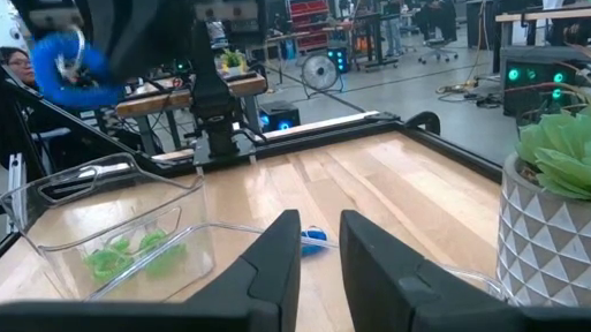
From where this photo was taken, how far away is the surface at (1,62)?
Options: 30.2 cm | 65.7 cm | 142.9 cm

65.7 cm

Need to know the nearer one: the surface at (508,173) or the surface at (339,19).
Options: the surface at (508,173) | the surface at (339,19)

the surface at (508,173)

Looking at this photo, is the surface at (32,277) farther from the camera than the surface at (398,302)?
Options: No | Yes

Yes

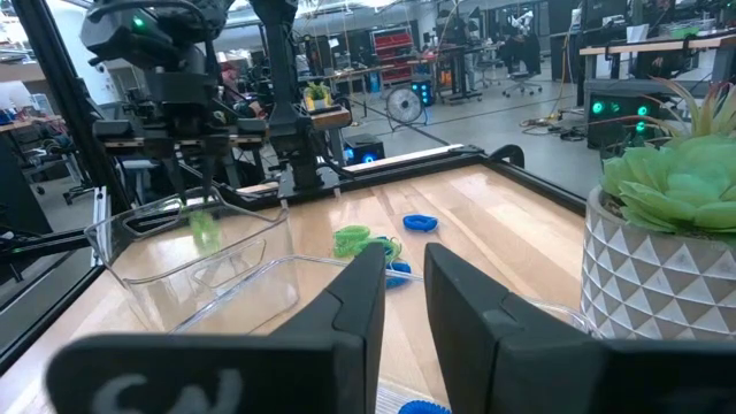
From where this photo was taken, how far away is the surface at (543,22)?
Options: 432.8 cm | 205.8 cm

432.8 cm

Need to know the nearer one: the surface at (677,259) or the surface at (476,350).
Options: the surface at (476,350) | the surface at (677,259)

the surface at (476,350)

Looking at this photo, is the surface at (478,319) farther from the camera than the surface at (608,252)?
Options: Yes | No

No

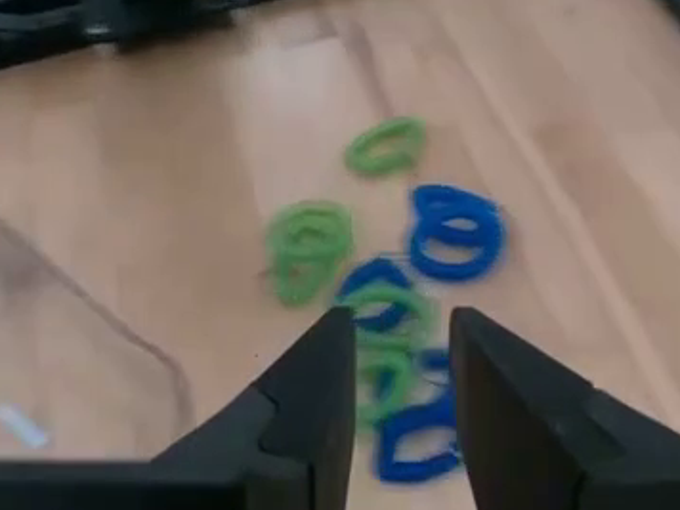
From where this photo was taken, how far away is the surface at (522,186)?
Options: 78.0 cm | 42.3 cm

42.3 cm

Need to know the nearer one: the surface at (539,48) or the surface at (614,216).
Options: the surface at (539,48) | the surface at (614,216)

the surface at (614,216)

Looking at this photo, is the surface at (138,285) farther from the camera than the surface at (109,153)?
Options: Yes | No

No

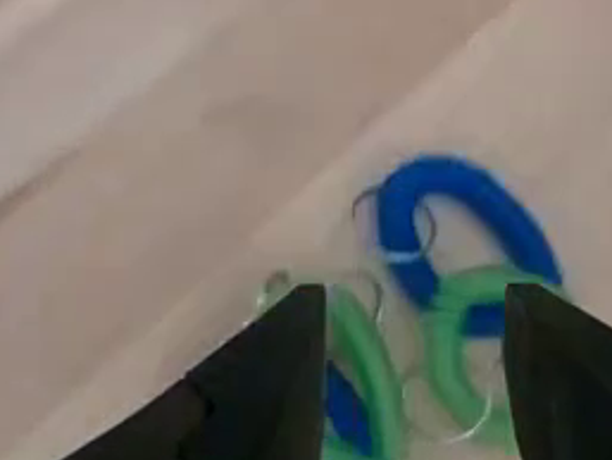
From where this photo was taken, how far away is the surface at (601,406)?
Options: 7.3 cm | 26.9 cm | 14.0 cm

7.3 cm

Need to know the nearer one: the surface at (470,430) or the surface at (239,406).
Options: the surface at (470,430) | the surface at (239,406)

the surface at (239,406)

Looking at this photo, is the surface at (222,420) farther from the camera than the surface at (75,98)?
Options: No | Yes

No

